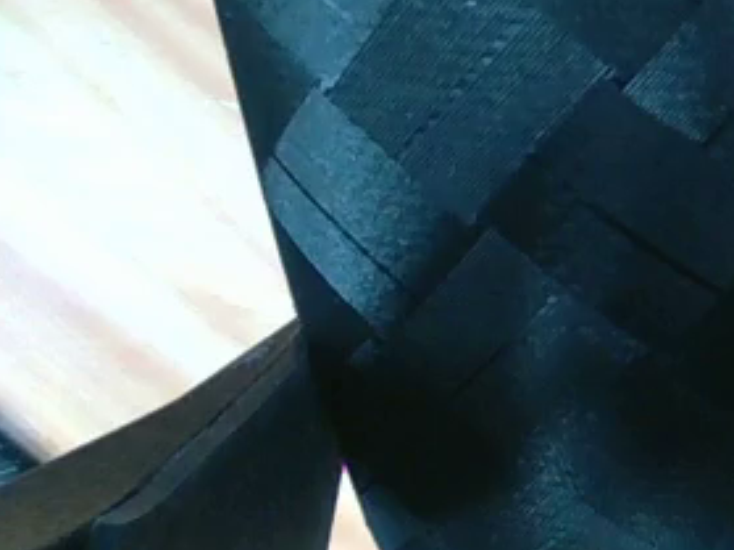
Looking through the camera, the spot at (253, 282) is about 0.270 metres away.
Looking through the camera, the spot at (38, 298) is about 0.302 metres away.
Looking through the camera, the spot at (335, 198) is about 0.115 metres away.
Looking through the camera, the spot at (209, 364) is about 0.285 metres away.
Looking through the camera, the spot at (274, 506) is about 0.120 metres away.
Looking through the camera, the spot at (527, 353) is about 0.112 metres away.
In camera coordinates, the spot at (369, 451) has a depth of 0.133 metres.
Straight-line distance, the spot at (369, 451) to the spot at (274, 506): 0.016 metres.
